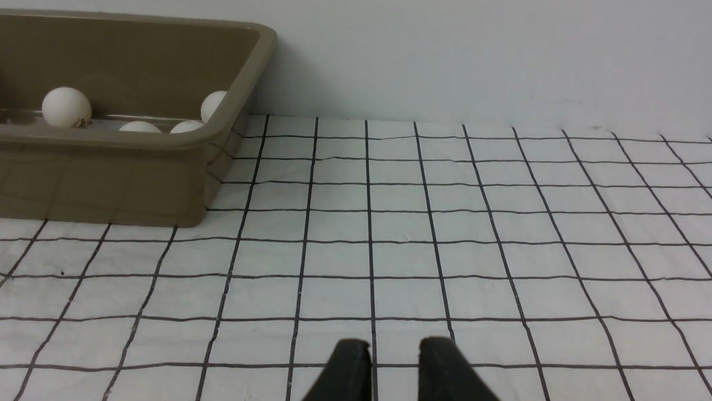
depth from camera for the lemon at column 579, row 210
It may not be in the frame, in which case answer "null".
null
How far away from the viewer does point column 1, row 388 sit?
approximately 33.7 cm
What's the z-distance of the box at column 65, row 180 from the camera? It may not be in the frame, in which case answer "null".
approximately 43.4 cm
